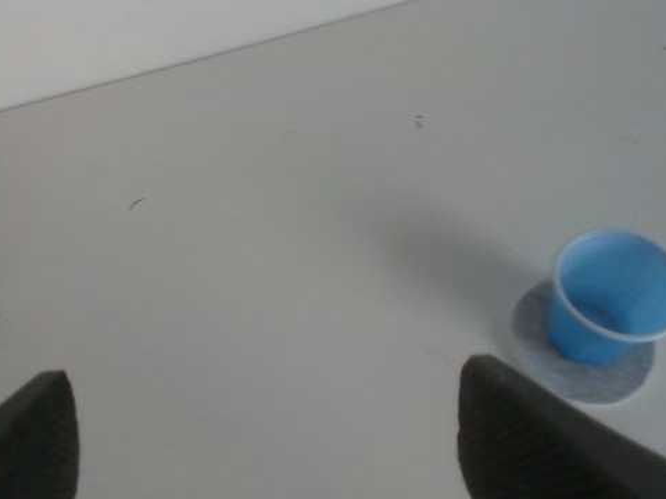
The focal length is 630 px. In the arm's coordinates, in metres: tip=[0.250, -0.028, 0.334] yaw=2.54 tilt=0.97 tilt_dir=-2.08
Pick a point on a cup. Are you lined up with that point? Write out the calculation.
Cup: at (611, 302)
Where the gripper would land if lowered straight down: below the picture
Gap right in the picture ~ 0.188 m
Gap up in the picture ~ 0.147 m
Picture right, in the arm's axes = (cos(yaw), sin(yaw)) = (cos(2.54), sin(2.54)) = (-0.824, 0.566)
Picture up, in the arm's axes = (-sin(yaw), cos(yaw)) = (-0.566, -0.824)
Move = gap right * picture right + gap up * picture up = 0.188 * (-0.824, 0.566) + 0.147 * (-0.566, -0.824) = (-0.238, -0.015) m
Target = tip + move = (0.250, -0.028) + (-0.238, -0.015) = (0.012, -0.043) m
Length of the move = sqrt((-0.238)**2 + (-0.015)**2) = 0.238 m
Lined up (within 0.02 m)? 0.238 >= 0.02, so no
